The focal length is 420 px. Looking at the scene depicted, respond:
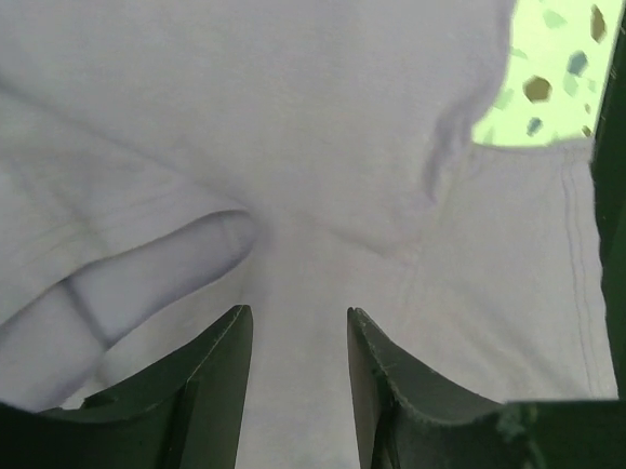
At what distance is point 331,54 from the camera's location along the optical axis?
0.205 m

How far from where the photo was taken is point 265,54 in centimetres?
19.7

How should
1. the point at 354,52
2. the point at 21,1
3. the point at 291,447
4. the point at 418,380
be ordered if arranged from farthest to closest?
the point at 291,447, the point at 354,52, the point at 21,1, the point at 418,380

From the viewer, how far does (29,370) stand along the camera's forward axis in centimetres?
18.7

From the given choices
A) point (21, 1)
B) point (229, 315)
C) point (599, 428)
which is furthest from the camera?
point (21, 1)

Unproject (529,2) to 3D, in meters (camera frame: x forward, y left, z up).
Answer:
(0.232, -0.120, 0.128)

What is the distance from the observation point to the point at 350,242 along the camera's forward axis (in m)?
0.222

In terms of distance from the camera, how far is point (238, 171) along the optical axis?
0.201 m

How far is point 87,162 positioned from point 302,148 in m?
0.096

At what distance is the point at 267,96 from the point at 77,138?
8.5 cm

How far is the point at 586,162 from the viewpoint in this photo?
0.842ft

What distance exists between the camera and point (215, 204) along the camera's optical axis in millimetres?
200

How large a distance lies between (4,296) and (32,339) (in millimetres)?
22

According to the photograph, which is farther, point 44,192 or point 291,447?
point 291,447

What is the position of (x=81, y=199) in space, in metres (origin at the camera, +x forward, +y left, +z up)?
(0.184, 0.100, 0.015)

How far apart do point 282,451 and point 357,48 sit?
216 millimetres

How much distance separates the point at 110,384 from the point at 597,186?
299 mm

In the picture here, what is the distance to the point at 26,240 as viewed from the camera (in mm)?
180

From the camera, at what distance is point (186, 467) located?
74mm

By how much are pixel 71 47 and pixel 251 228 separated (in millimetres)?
106

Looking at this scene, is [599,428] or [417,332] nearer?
[599,428]

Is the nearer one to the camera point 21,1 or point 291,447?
point 21,1

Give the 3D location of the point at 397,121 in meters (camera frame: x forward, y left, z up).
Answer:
(0.220, -0.044, 0.059)
